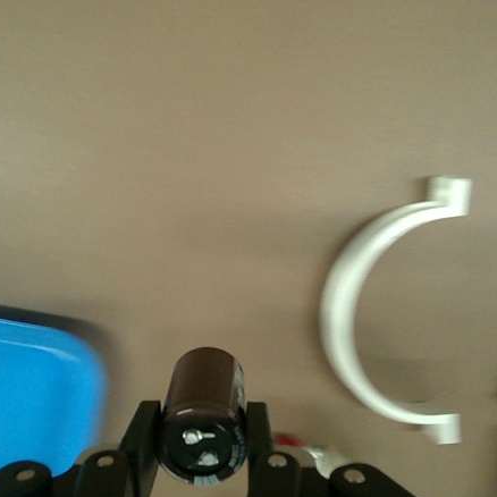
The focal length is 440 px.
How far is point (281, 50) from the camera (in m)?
0.288
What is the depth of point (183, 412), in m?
0.139
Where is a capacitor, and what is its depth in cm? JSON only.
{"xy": [201, 418], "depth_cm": 13.7}
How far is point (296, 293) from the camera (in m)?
0.318
